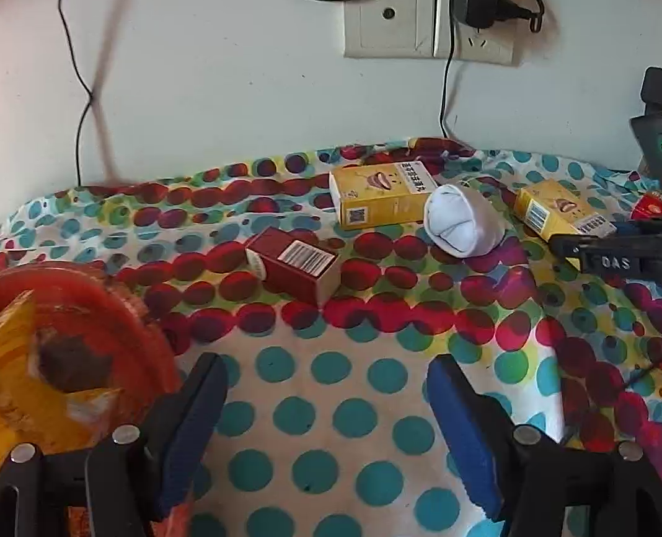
(1) The dark red box seen at (295,262) is how far from the camera? Measure in m. Leave out the unit.
Solution: 0.250
(2) Need the closer of the surface at (395,167) and the surface at (330,383) to the camera.
Solution: surface at (330,383)
(3) For this photo, is the rolled white sock seen at (463,222) or the surface at (478,532) closer to the camera?
Solution: surface at (478,532)
(4) how far away is the dark red box seen at (295,262) from the surface at (604,243)
Measure in m. Leave out the unit.
Solution: 0.214
(5) Work out which of the surface at (568,48) and the red dish seen at (97,299) is closer to the camera.
Solution: red dish seen at (97,299)
(6) whether the surface at (220,50) is farther from the viewer than the surface at (604,243)
True or false?
Solution: True
(7) Depth reading at the surface at (401,15)? Measure in m. Leave out the unit.
Solution: 0.276
